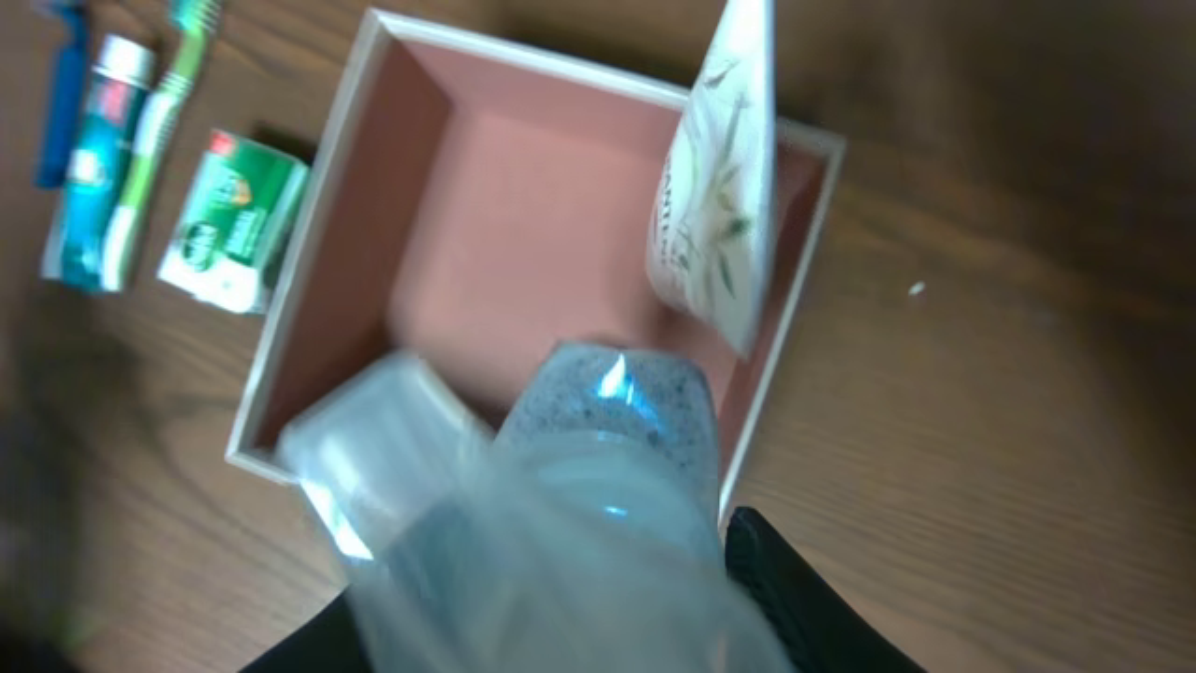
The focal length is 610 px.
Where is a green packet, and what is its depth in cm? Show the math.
Pixel: (227, 245)
Opposite edges: (207, 302), (265, 146)
Size in the image = sqrt((265 - 207)^2 + (302 - 146)^2) = 166 px
Physical size: about 8.7 cm
Depth = focal length * physical size / size in the image = 610 * 8.7 / 166 = 32.0 cm
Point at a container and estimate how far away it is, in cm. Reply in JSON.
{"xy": [468, 251], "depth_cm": 32.7}
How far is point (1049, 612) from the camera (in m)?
0.29
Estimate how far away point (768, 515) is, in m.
0.30
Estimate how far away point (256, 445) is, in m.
0.26
